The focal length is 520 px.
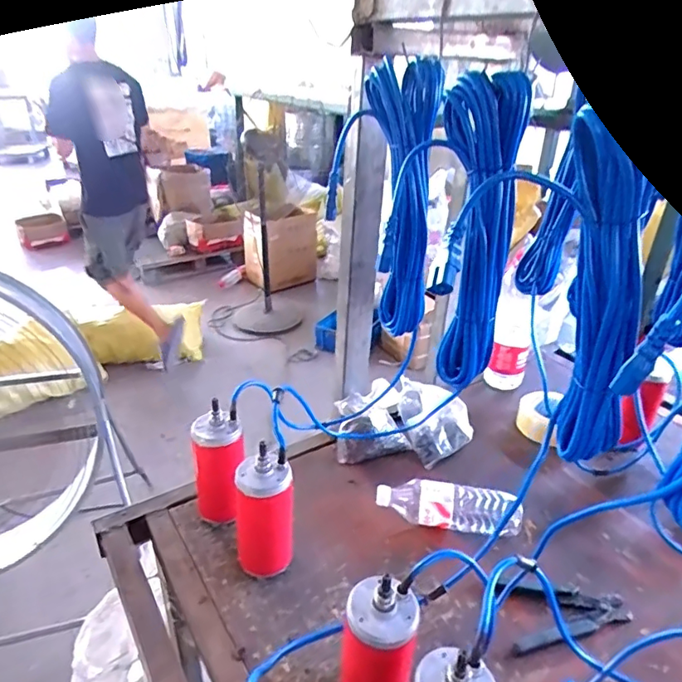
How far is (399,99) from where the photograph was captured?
0.614m

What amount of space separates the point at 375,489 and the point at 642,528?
17.17 inches

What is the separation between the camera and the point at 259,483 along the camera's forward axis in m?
0.685

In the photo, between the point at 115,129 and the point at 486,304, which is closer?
the point at 486,304

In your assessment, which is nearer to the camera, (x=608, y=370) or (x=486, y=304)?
(x=608, y=370)

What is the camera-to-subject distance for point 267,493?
0.672m

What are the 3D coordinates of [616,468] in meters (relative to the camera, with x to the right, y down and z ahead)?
(0.480, 0.222, 0.913)

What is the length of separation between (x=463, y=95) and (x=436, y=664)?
0.549m

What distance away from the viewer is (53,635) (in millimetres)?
1384

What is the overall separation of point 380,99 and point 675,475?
0.511 m

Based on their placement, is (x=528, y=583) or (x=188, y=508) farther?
(x=188, y=508)

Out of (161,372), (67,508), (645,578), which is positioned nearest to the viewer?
(645,578)

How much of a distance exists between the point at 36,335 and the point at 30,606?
134.2 centimetres

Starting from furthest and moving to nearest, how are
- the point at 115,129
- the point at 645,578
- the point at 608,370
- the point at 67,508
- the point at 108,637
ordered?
the point at 115,129
the point at 67,508
the point at 108,637
the point at 645,578
the point at 608,370

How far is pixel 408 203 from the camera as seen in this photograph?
633 mm

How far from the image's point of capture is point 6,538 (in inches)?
53.15

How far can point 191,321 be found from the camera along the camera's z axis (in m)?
2.799

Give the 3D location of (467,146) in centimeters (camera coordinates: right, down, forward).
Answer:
(12.9, -19.9, 53.4)

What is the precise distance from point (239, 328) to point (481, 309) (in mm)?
2363

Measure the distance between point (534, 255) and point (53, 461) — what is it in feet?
4.415

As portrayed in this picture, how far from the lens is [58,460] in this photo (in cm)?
144.4

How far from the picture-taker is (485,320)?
61.0 cm

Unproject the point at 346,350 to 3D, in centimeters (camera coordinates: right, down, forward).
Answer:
(1.0, 1.7, 94.8)
